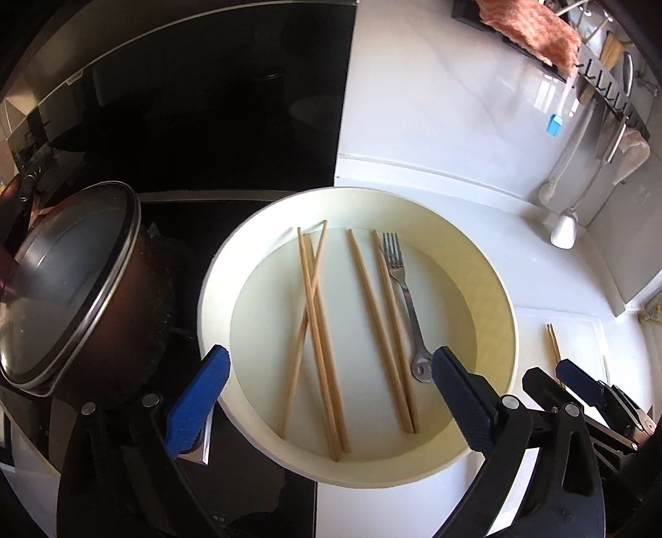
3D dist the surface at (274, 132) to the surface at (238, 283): 20.4 cm
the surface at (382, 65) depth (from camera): 26.7 cm
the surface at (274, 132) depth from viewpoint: 29.1 cm
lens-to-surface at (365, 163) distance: 40.4 cm
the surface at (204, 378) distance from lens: 8.1 cm
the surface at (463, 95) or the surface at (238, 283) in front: The surface at (238, 283)
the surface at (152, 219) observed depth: 33.6 cm
